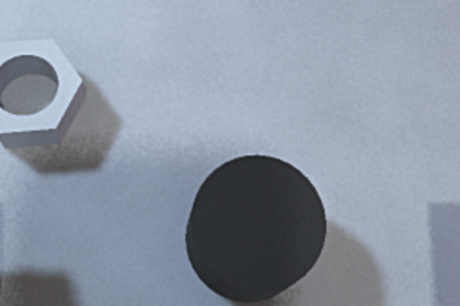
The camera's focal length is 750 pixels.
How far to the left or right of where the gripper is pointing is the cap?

right 0.004 m

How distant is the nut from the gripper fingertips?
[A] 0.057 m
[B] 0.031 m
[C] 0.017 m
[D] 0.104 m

A

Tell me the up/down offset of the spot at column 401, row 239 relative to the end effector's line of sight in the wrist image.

down 0.014 m

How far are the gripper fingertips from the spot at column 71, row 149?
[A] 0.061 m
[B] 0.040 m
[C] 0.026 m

B

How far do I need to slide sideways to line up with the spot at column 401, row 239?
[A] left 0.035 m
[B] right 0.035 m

B

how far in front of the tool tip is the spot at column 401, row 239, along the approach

0.014 m

